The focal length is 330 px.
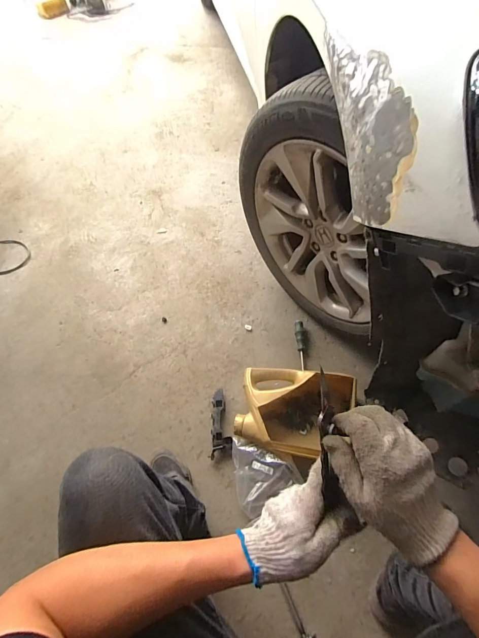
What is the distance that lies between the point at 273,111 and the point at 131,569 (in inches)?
30.48

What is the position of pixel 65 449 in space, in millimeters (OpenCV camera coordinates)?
(-469, 351, 897)

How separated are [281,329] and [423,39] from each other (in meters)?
0.777

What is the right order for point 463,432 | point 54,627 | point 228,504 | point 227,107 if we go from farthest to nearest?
point 227,107 → point 228,504 → point 463,432 → point 54,627

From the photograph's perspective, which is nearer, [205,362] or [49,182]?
[205,362]

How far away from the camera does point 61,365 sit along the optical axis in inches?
40.80

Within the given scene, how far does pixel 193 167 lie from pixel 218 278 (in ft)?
2.220

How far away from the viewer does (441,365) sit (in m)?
0.544

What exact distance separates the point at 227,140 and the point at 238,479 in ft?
4.822

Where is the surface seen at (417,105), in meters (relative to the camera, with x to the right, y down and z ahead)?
(0.186, -0.222, 0.346)

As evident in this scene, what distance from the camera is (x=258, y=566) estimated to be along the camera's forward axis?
0.338 metres

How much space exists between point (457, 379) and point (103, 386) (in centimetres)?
88.7

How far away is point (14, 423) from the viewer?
0.941 m

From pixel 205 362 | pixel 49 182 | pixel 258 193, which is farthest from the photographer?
pixel 49 182

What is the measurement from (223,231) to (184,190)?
1.030 ft

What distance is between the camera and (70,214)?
1.407 metres

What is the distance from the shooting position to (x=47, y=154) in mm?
1633

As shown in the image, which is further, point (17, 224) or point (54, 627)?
point (17, 224)

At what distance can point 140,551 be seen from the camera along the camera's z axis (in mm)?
344

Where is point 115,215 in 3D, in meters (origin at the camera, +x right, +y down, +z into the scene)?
(-0.514, -0.428, 1.377)

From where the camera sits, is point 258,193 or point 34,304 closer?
point 258,193

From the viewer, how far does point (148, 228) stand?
1316 mm

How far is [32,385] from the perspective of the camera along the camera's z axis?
1003mm
